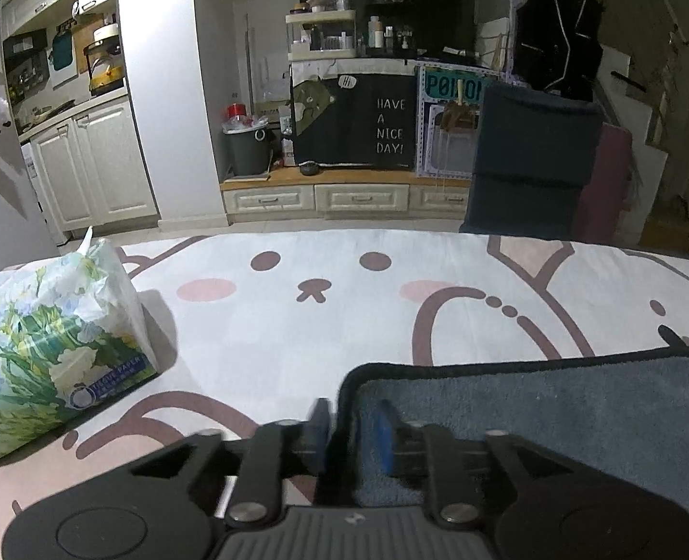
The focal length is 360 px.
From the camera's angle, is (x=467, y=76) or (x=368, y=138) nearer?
(x=467, y=76)

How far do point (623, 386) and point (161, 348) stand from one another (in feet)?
0.98

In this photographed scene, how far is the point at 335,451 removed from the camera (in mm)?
144

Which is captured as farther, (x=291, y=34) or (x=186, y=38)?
(x=291, y=34)

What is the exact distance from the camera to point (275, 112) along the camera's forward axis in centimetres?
191.0

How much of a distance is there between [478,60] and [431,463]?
2135 mm

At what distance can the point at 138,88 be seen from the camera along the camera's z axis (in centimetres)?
144.8

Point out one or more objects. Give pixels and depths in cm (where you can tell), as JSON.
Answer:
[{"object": "white wall pillar", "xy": [171, 94], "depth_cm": 149.1}, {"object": "grey bin", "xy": [248, 149], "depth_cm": 177.0}, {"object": "pale tiled floor", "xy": [306, 224]}, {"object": "cluttered rack", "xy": [320, 33], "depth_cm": 146.2}]

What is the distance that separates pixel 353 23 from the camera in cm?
142.2

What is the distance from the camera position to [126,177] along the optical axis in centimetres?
180.3

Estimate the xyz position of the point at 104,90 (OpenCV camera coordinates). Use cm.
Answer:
(-132.8, -110.8, 146.0)

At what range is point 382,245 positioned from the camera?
0.30 metres

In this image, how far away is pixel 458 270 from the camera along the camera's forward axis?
0.27 meters

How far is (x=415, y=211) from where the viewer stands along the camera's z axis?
1.86m

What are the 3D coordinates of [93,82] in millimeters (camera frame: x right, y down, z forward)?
(-1410, -1177, 1425)

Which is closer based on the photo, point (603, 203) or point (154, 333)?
point (154, 333)

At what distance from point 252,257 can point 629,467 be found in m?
0.30

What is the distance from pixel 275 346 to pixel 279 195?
5.701 feet
